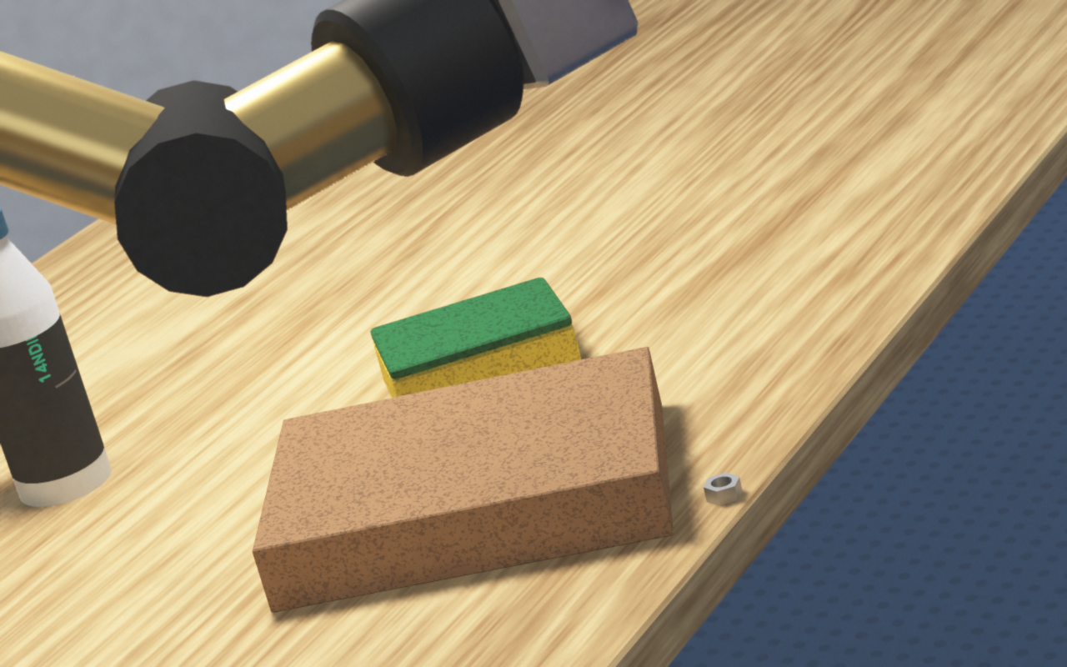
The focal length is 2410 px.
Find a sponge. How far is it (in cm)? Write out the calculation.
Pixel: (476, 339)
Edges: (379, 363), (570, 315)
Apparent size = sqrt((570 - 379)**2 + (363 - 315)**2) = 197 px
Real size ~ 10.9 cm
Distance = focal length * real size / apparent size = 2410 * 10.9 / 197 = 133.3 cm
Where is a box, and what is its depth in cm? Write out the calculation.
Pixel: (465, 480)
Edges: (260, 518), (664, 440)
Apparent size = sqrt((664 - 260)**2 + (518 - 440)**2) = 411 px
Real size ~ 20.3 cm
Distance = focal length * real size / apparent size = 2410 * 20.3 / 411 = 119.0 cm
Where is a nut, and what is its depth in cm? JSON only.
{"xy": [723, 488], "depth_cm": 116.7}
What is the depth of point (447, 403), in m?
1.261
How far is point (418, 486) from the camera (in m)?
1.181
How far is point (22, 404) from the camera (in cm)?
131.7
